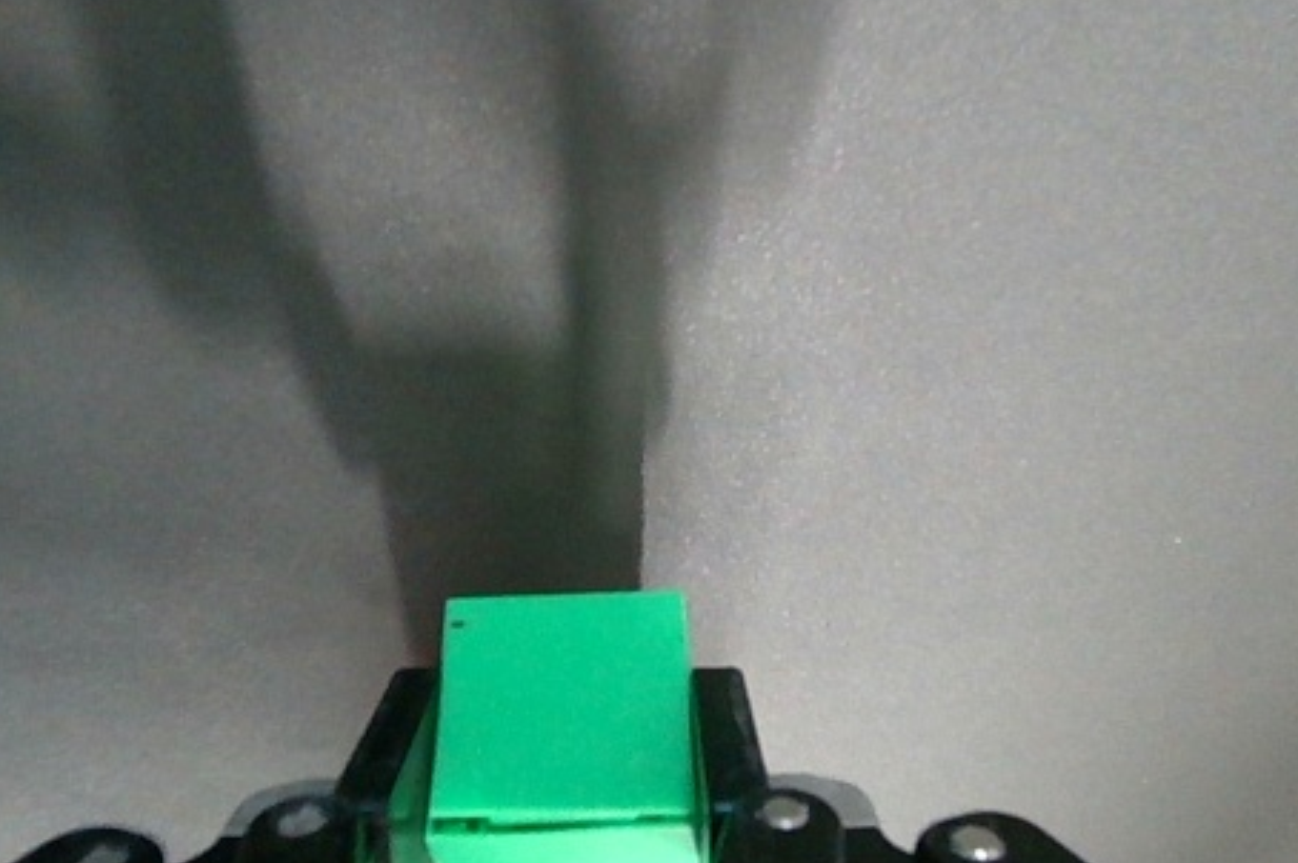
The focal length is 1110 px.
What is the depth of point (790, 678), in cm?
21.8
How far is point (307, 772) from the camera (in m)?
0.230
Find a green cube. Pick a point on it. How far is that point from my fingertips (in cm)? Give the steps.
Where the fingertips would meet: at (571, 779), depth ≈ 16.4 cm
Green cube: at (564, 798), depth ≈ 13.3 cm
Forward = object depth - fingertip depth = 13.3 - 16.4 = -3.1 cm
Right of the fingertips ≈ 0.1 cm
Down from the fingertips ≈ -1.0 cm
Total distance = √(forward² + right² + down²) = √((-3.1)² + 0.1² + (-1.0)²) = 3.3 cm
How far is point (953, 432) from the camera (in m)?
0.175
